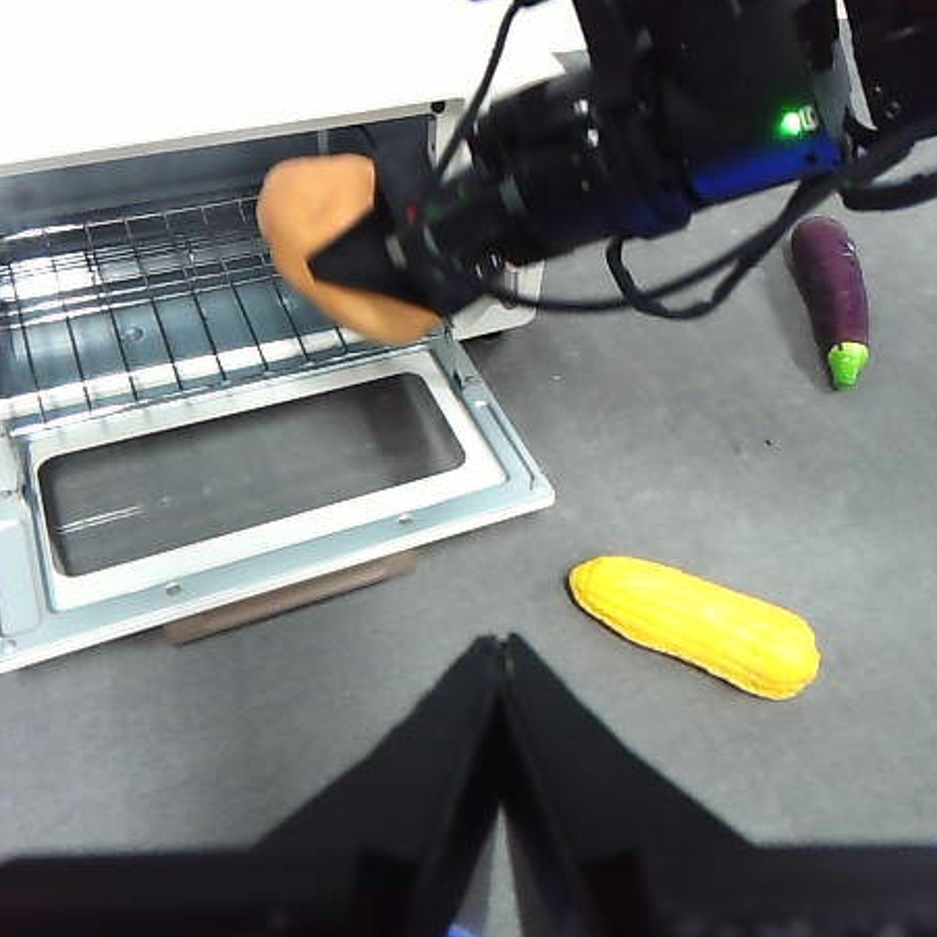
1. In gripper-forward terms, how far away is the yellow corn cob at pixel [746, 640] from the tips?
About 315 mm along the axis.
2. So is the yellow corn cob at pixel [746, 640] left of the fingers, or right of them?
Right!
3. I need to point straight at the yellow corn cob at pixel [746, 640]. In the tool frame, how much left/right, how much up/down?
It's 125 mm right and 176 mm down.
